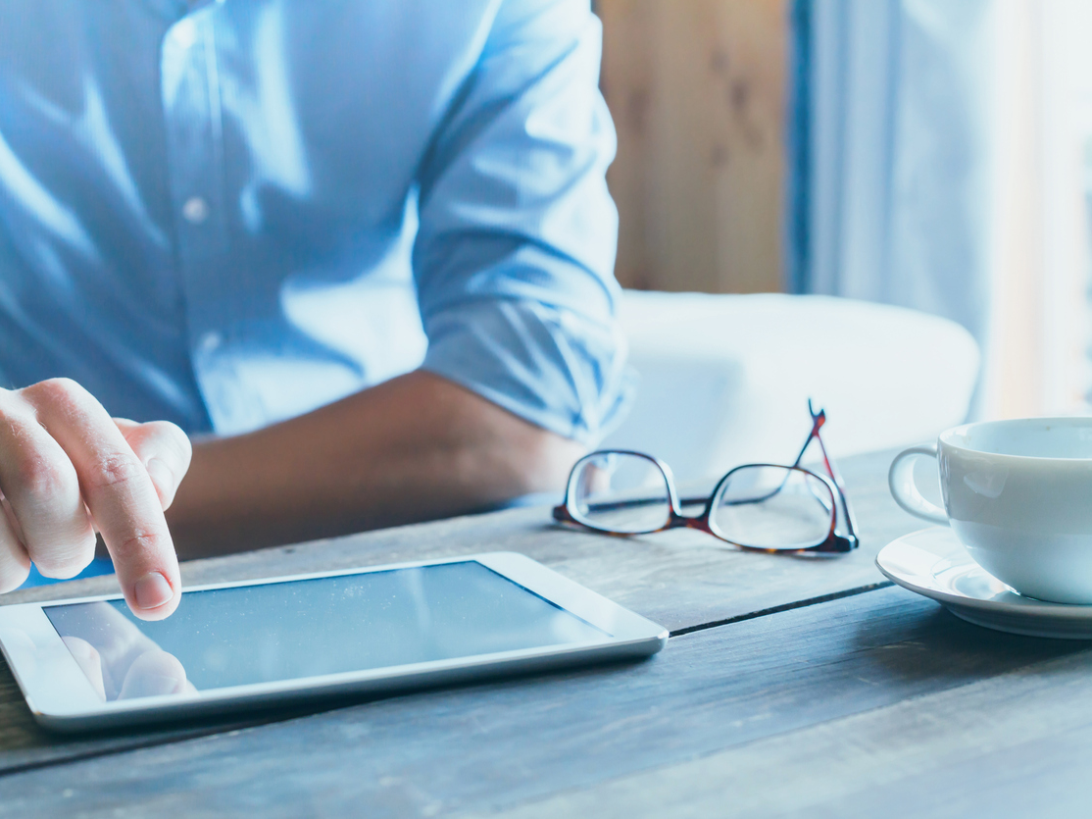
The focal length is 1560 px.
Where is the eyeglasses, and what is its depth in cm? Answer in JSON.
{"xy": [728, 504], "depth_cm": 68.3}
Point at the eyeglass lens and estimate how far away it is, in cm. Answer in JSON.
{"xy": [772, 508], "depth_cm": 67.1}
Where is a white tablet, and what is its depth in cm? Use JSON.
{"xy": [307, 640], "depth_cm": 49.7}
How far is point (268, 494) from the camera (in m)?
0.779
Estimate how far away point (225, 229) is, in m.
0.847
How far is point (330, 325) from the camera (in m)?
0.894
